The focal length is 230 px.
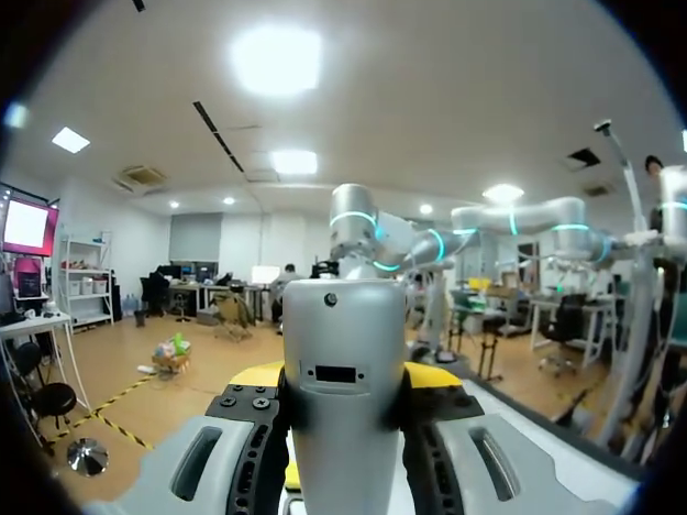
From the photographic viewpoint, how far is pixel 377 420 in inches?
2.83

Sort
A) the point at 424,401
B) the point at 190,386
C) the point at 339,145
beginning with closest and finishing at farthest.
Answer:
the point at 424,401, the point at 190,386, the point at 339,145

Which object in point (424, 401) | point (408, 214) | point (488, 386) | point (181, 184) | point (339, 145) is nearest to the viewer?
point (424, 401)

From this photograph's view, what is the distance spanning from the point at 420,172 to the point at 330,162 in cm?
134.7

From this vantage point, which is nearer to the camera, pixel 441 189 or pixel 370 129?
pixel 370 129

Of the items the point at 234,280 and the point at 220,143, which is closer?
the point at 220,143

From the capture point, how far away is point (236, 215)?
4841 mm

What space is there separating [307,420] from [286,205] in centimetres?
499.1

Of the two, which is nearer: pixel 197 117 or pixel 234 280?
pixel 197 117

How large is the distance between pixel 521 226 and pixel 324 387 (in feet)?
2.486

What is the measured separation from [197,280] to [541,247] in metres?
7.759

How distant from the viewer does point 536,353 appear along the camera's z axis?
2173mm

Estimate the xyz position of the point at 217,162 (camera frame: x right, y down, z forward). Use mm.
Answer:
(-1816, -1374, 2795)

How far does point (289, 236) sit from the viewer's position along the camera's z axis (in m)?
4.929

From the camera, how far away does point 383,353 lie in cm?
7.5

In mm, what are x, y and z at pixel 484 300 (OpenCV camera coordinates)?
(2792, 848, 3974)

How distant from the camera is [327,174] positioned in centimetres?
349.9

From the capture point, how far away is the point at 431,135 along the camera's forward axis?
2258 millimetres

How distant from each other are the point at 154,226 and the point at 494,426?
609.6cm

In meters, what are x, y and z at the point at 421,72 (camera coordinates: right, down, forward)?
(0.599, -1.474, 1.331)

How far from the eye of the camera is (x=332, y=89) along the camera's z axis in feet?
5.398

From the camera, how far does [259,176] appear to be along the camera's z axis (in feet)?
11.476

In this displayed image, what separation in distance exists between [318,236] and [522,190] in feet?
13.930
